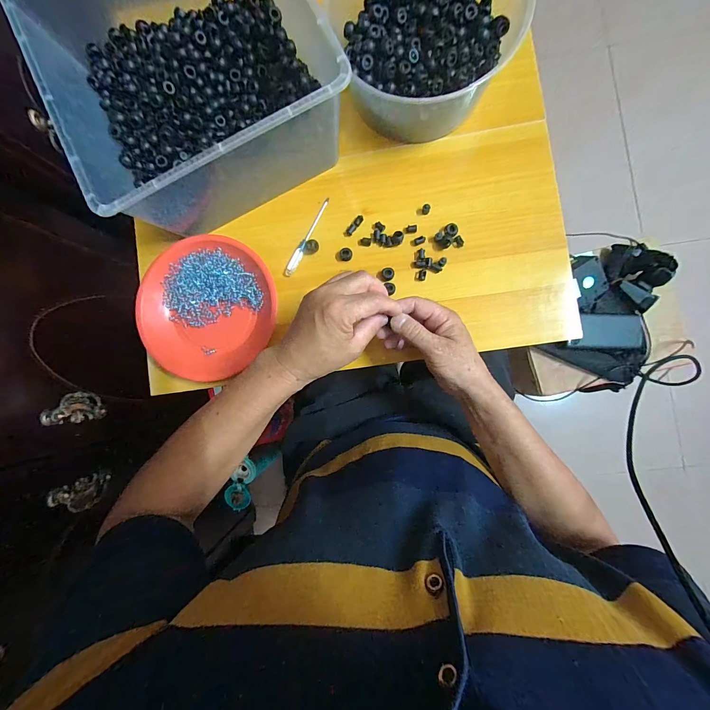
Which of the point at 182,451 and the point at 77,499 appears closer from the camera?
the point at 182,451

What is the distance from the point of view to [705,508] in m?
1.058

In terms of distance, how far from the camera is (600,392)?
2.459 ft

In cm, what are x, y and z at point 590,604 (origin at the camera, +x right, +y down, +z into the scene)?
(15.4, 16.3, 21.2)

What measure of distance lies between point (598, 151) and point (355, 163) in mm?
1025

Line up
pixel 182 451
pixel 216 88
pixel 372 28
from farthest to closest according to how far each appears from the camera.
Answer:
pixel 216 88 → pixel 372 28 → pixel 182 451

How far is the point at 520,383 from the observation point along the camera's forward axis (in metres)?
0.795

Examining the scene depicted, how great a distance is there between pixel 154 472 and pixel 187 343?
205 mm

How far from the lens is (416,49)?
0.404 metres

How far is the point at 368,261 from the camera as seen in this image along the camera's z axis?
0.450m

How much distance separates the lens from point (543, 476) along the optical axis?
1.159 ft

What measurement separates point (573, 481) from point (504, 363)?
0.852ft

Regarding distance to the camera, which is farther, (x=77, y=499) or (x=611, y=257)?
(x=611, y=257)

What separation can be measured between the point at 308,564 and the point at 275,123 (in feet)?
1.281

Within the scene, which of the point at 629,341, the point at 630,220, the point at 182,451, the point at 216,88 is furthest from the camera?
the point at 630,220

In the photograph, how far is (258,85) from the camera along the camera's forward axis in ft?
1.459

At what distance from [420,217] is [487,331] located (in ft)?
0.591

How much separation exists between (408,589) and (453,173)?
471 mm

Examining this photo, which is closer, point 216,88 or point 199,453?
point 199,453

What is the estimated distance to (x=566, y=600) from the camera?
21.1cm

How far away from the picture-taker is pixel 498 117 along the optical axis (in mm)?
460

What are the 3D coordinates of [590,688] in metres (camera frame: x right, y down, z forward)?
(0.119, 0.169, 0.165)

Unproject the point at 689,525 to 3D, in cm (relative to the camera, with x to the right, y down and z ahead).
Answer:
(112.5, 57.3, 109.4)
